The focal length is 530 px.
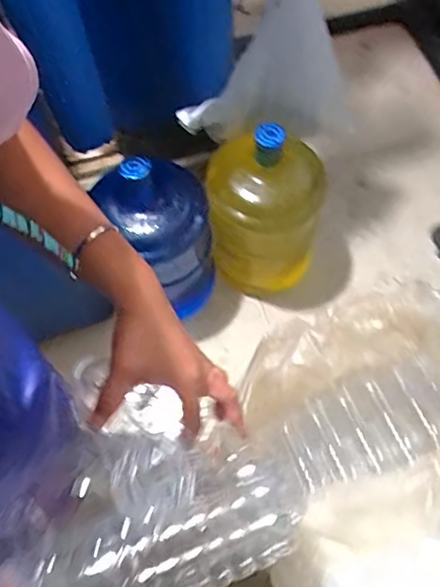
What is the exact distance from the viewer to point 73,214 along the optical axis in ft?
1.439

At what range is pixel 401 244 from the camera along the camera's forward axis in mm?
1432

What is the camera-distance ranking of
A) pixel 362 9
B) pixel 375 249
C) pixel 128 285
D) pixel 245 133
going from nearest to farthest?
1. pixel 128 285
2. pixel 245 133
3. pixel 375 249
4. pixel 362 9

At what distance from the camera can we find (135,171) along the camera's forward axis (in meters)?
0.958

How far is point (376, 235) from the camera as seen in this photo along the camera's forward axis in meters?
1.460

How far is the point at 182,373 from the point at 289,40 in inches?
31.35

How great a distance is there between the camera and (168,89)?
1.007 m

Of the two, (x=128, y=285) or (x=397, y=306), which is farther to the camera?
(x=397, y=306)

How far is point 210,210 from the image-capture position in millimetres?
1116

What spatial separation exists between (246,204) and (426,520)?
0.647 meters

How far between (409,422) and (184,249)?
23.38 inches

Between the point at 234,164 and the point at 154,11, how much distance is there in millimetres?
318

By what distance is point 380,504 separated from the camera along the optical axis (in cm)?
72.0

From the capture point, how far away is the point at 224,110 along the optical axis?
998 mm

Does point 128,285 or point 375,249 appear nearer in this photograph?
point 128,285

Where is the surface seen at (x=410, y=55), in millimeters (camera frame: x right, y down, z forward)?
(616, -768, 1647)

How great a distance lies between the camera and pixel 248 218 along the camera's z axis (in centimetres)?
105.6

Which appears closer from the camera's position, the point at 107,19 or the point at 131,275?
the point at 131,275

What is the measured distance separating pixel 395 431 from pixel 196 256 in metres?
0.561

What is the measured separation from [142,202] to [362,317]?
1.565 feet

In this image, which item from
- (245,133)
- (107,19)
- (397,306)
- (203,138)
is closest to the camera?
(397,306)

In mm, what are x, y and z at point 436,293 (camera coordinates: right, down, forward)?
(335, 0, 803)

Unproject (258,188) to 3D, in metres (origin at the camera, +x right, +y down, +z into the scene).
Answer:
(0.078, -0.213, 1.053)
